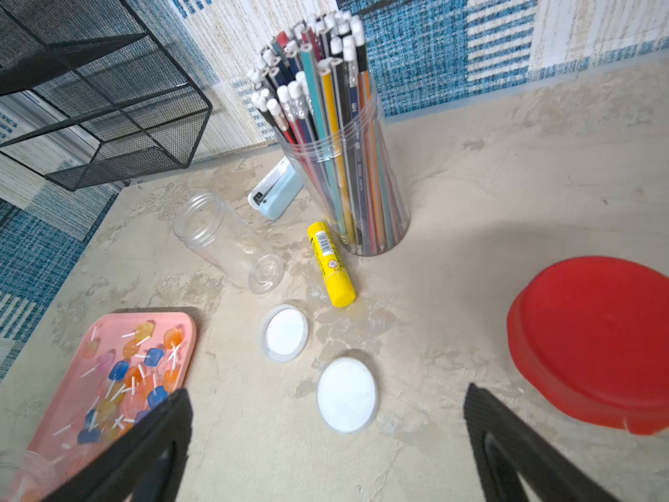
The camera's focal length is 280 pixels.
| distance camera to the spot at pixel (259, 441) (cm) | 26.2 |
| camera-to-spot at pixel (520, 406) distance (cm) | 20.5 |
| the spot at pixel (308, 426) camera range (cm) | 25.3 |
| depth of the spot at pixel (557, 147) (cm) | 28.9 |
